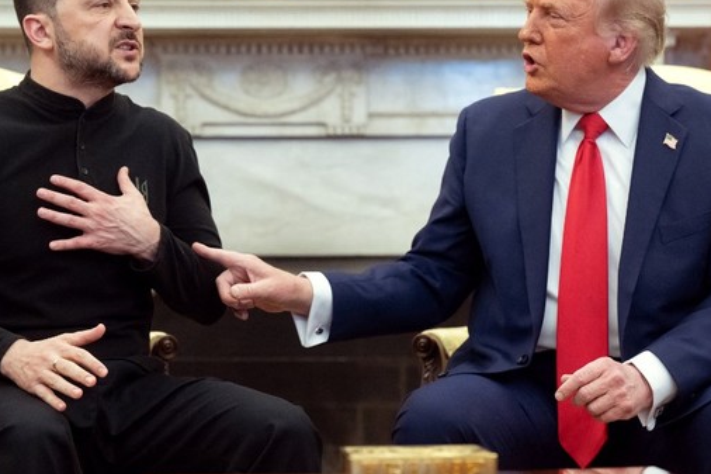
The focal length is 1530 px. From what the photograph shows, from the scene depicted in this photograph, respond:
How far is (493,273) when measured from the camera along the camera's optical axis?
288 centimetres

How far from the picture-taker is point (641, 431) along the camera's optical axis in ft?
9.01

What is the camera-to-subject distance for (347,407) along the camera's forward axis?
4.67 m

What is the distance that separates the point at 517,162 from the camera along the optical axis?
2939 mm

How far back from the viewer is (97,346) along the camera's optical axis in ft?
9.23

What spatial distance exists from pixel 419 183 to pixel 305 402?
2.55ft

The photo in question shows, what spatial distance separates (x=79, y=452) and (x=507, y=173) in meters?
0.96

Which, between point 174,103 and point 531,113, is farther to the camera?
point 174,103

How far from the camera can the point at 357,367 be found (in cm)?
469

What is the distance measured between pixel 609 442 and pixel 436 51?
7.43ft

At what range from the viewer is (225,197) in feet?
15.7

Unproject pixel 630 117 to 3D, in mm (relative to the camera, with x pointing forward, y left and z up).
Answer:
(2925, -525, 228)

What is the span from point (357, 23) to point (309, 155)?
460 mm

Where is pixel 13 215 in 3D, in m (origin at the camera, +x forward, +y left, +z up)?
(2.80, 0.63, 0.04)

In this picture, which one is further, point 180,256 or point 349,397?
point 349,397

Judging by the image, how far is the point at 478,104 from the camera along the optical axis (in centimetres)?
309

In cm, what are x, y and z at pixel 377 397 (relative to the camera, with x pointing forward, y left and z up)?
(468, -7, -49)

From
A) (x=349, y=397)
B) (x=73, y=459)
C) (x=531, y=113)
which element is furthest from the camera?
(x=349, y=397)

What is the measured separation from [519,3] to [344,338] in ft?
6.56

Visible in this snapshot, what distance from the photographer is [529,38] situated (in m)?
2.91

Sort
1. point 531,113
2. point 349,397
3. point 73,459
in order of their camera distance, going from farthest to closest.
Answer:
point 349,397, point 531,113, point 73,459

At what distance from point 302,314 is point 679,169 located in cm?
75

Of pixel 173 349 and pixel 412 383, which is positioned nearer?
pixel 173 349
